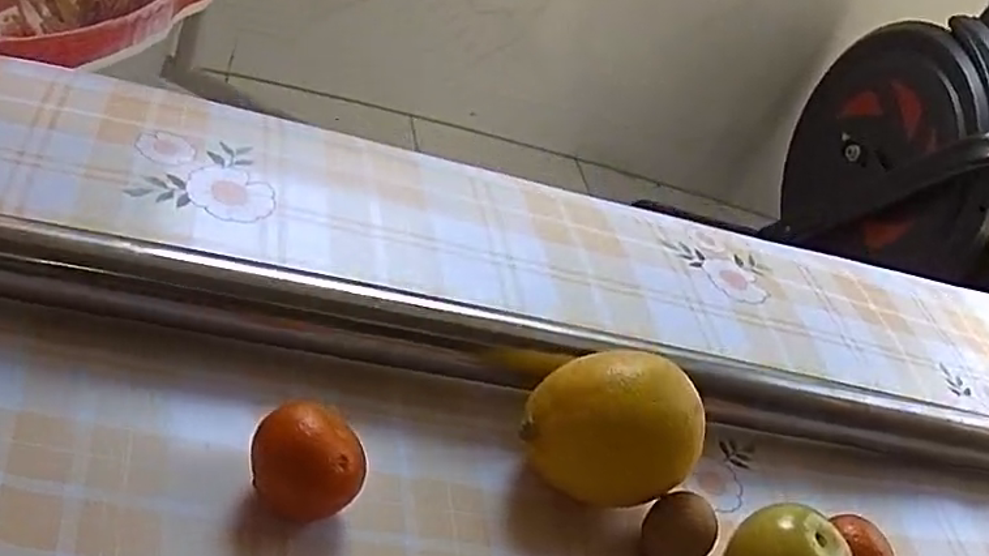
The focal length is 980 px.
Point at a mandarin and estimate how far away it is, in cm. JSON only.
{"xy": [305, 461], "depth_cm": 27.8}
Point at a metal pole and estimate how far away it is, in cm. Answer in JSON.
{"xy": [31, 243], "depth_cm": 30.5}
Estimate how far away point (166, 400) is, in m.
0.311
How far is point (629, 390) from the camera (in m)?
0.315
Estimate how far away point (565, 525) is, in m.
0.331
